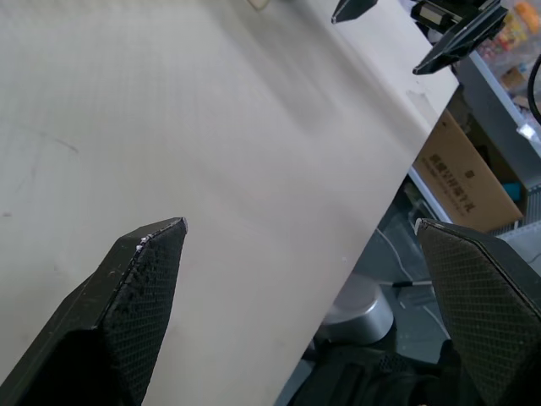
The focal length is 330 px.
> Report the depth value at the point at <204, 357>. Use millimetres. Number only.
127
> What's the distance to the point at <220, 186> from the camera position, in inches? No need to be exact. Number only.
7
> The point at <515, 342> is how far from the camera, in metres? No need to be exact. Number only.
0.06
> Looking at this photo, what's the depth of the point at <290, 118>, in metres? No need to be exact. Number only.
0.24
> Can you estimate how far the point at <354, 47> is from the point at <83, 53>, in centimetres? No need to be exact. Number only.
31
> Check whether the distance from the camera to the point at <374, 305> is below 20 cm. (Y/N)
N
